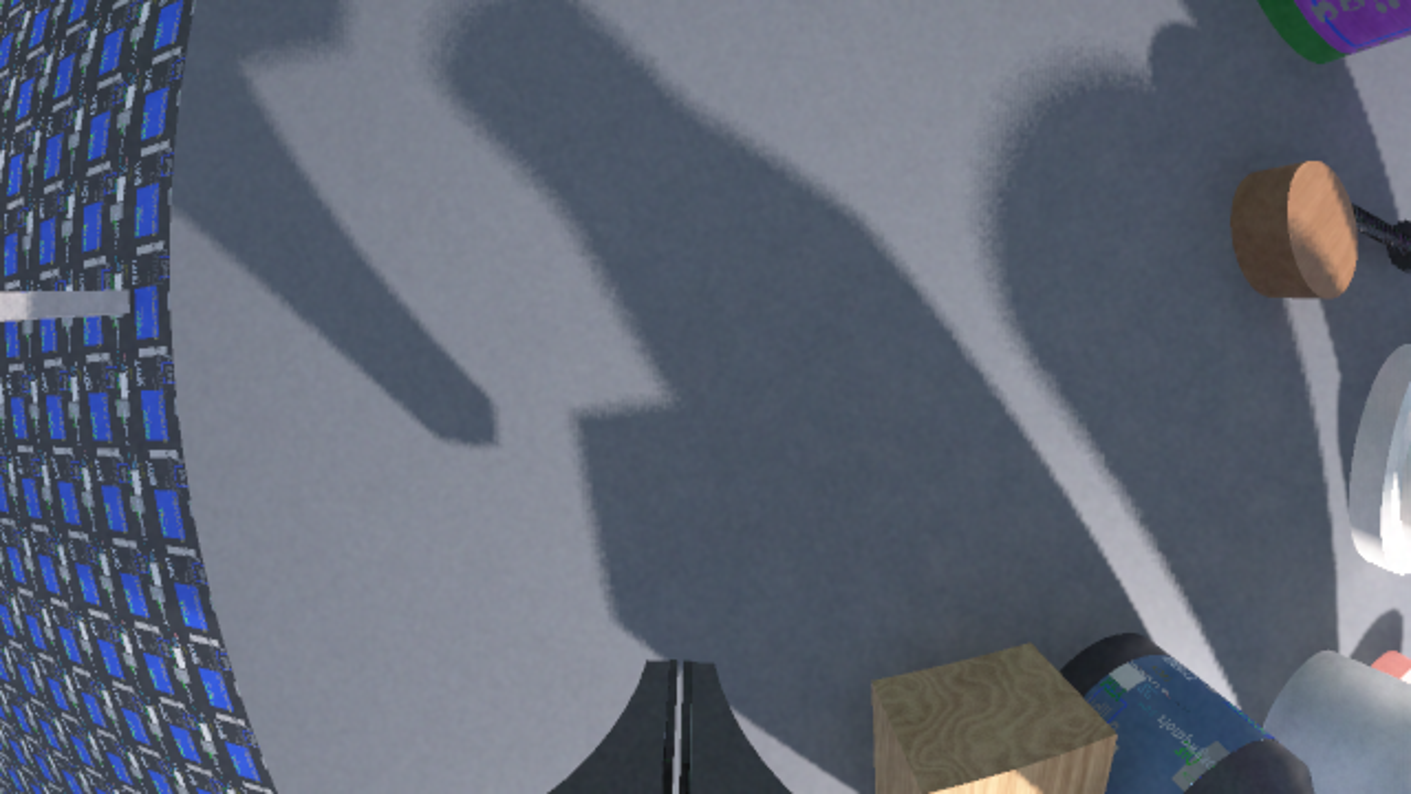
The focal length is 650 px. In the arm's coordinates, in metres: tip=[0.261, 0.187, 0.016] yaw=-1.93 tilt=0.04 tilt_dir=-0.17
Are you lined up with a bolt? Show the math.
Bolt: pixel (1387, 234)
Where the gripper would land: (683, 612)
Error right in the picture ≈ 0.234 m
Error up in the picture ≈ 0.122 m
Picture right, in the arm's axes = (cos(yaw), sin(yaw)) = (cos(-1.93), sin(-1.93)) = (-0.352, -0.936)
Picture up, in the arm's axes = (-sin(yaw), cos(yaw)) = (0.936, -0.352)
Move = error right × picture right + error up × picture up = 0.234 × (-0.352, -0.936) + 0.122 × (0.936, -0.352) = (0.032, -0.262) m
Goal = tip + move = (0.261, 0.187) + (0.032, -0.262) = (0.293, -0.075) m
Distance to move = √(0.032² + (-0.262)²) = 0.264 m
Lined up (within 0.02 m)? 0.264 ≥ 0.02, so no
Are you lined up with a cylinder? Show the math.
Cylinder: pixel (1295, 232)
Where the gripper would land: (683, 612)
Error right in the picture ≈ 0.157 m
Error up in the picture ≈ 0.108 m
Picture right, in the arm's axes = (cos(yaw), sin(yaw)) = (cos(-1.93), sin(-1.93)) = (-0.352, -0.936)
Picture up, in the arm's axes = (-sin(yaw), cos(yaw)) = (0.936, -0.352)
Move = error right × picture right + error up × picture up = 0.157 × (-0.352, -0.936) + 0.108 × (0.936, -0.352) = (0.046, -0.185) m
Goal = tip + move = (0.261, 0.187) + (0.046, -0.185) = (0.307, 0.002) m
Distance to move = √(0.046² + (-0.185)²) = 0.191 m
Lined up (within 0.02 m)? 0.191 ≥ 0.02, so no
